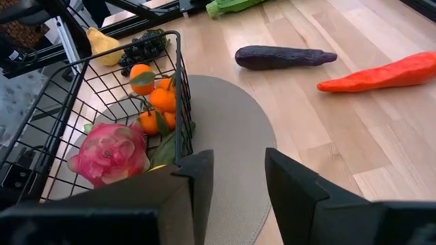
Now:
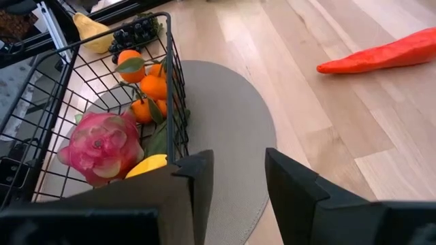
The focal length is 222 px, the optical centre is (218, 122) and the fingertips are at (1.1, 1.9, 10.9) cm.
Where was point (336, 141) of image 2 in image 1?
[335, 157]
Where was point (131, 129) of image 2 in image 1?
[138, 140]
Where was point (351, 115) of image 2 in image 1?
[350, 132]
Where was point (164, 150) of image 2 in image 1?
[169, 161]
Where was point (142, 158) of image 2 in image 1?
[148, 168]
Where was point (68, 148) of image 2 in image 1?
[78, 156]
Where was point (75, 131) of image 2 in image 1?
[85, 141]
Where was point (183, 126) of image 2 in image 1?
[188, 138]
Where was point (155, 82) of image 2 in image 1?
[164, 95]
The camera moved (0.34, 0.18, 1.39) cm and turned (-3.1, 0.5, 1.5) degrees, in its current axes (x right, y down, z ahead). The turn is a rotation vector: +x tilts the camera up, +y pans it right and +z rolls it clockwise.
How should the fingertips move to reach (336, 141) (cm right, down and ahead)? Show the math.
In image 1: (335, 157)
Lens distortion: small
Corrected for the turn = (335, 157) rotated by (3.1, -0.5, -1.5) degrees = (332, 142)
Parallax in x = 332 - 336 = -4 px, too small to triangulate
Estimated depth ≈ 26.7 cm
Right of the camera ≈ 14.4 cm
Down from the camera ≈ 2.3 cm
Offset = (right, down, depth) - fingertips = (14.4, 2.3, 26.7) - (1.1, 1.9, 10.9) = (13.3, 0.4, 15.8) cm
Between the fingers? no
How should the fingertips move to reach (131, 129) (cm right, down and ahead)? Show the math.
In image 1: (138, 140)
Lens distortion: small
Corrected for the turn = (138, 140) rotated by (3.1, -0.5, -1.5) degrees = (136, 130)
Parallax in x = 136 - 131 = 5 px, too small to triangulate
Estimated depth ≈ 28.1 cm
Right of the camera = (x - centre x) * depth / focal length = (131 - 218) * 28.1 / 222 = -11.0 cm
Down from the camera = (y - centre y) * depth / focal length = (129 - 122) * 28.1 / 222 = 0.9 cm
Offset = (right, down, depth) - fingertips = (-11.0, 0.9, 28.1) - (1.1, 1.9, 10.9) = (-12.1, -1.0, 17.2) cm
Between the fingers? no
